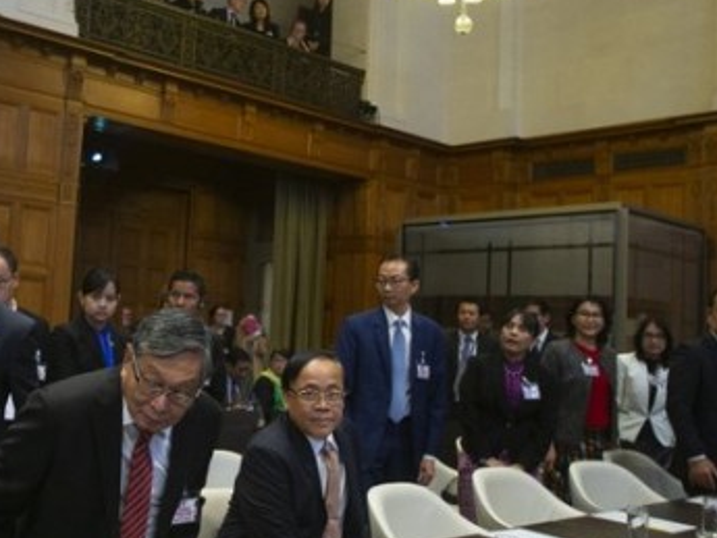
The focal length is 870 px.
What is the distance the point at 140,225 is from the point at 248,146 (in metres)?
2.30

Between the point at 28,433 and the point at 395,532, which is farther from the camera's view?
the point at 395,532

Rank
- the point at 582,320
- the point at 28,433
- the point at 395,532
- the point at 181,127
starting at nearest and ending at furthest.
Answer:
the point at 28,433
the point at 395,532
the point at 582,320
the point at 181,127

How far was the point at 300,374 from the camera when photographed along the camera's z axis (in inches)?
103

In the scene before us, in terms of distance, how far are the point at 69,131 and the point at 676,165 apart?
6905mm

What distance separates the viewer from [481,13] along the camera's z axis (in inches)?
479

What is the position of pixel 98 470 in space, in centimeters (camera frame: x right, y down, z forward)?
(-59, 46, 190)

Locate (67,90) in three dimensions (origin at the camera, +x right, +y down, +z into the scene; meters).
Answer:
(-2.73, -1.69, 7.72)

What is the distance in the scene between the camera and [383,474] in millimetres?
4605

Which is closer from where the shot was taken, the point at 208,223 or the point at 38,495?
the point at 38,495

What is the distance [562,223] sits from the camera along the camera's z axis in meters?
10.3

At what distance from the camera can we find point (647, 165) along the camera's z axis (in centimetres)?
1106

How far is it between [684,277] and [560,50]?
334 cm

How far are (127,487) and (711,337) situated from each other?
380 cm

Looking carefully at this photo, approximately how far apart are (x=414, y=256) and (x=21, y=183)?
17.5ft

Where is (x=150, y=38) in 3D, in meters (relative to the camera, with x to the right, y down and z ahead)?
(-2.13, -2.36, 8.57)

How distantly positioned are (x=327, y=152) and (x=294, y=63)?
1.11m

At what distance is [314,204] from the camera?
436 inches

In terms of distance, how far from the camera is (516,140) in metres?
11.7

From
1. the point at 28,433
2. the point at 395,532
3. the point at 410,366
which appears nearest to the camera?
the point at 28,433

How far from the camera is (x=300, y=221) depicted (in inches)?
431

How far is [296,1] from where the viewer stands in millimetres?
13303

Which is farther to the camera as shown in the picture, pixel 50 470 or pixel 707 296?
pixel 707 296
